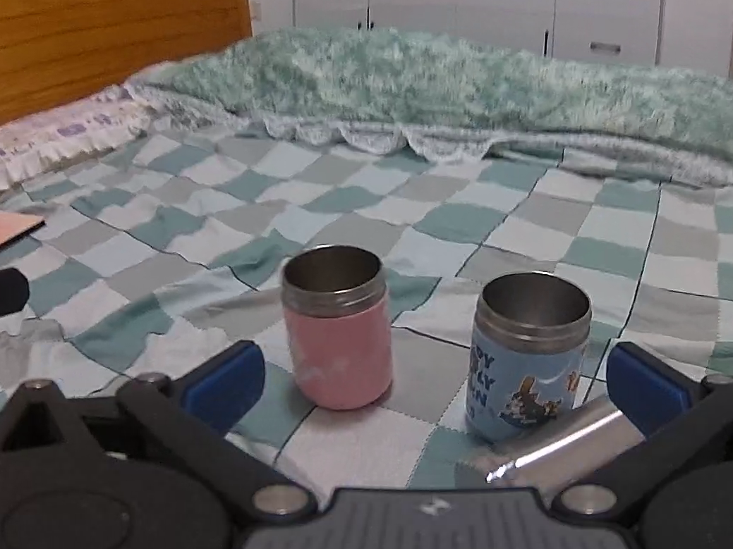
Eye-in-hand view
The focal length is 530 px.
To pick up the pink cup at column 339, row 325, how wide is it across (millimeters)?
Close to 77 millimeters.

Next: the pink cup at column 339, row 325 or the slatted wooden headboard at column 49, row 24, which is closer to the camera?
I'd say the pink cup.

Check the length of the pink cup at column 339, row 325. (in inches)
About 5.2 inches, I think.

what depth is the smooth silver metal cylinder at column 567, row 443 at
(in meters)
Close to 0.298 meters.

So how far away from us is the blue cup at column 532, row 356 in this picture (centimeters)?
32.3 centimeters from the camera.

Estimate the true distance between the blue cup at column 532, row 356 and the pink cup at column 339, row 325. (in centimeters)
Somewhere around 13.4 centimeters.

